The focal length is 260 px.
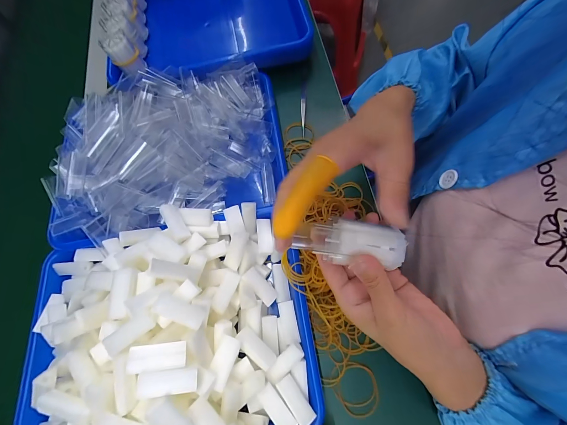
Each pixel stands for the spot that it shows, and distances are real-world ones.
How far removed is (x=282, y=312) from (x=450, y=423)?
0.580 ft

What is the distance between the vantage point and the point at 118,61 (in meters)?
0.406

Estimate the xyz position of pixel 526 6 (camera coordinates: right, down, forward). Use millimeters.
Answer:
(234, -198, 254)

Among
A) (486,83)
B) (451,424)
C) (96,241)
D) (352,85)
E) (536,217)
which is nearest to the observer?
(536,217)

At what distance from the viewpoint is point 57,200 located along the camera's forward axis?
350 mm

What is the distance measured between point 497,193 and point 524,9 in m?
0.189

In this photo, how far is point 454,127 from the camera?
319 mm

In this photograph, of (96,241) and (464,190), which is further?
(96,241)

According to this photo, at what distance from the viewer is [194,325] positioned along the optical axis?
0.238 metres

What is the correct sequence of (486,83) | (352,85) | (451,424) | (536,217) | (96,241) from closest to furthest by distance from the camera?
1. (536,217)
2. (451,424)
3. (486,83)
4. (96,241)
5. (352,85)

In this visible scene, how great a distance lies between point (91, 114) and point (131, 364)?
1.125ft

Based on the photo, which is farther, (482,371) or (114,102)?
(114,102)

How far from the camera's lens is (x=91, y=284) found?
282 millimetres

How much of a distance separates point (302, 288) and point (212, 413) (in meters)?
0.141

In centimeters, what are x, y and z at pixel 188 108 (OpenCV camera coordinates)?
(-13.0, -14.2, 36.2)

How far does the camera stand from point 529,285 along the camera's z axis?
0.200 meters

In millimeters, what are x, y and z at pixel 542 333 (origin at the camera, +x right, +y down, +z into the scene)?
(187, 87, 190)

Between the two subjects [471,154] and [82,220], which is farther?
[82,220]

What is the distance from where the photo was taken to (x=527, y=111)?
0.704 ft

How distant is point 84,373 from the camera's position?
0.233 metres

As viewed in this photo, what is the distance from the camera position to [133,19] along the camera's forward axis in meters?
0.442

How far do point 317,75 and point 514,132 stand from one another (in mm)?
319

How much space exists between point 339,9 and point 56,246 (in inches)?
49.30
